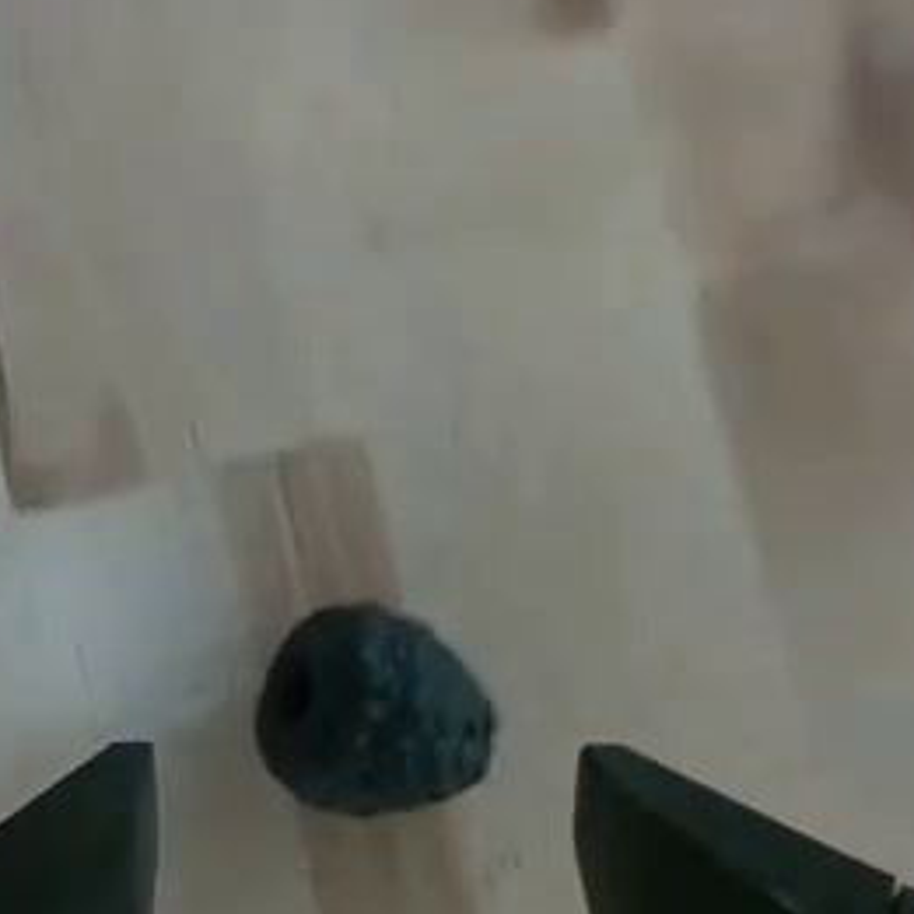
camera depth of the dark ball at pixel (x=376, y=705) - 0.12 metres
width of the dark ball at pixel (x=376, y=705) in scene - 0.03 metres
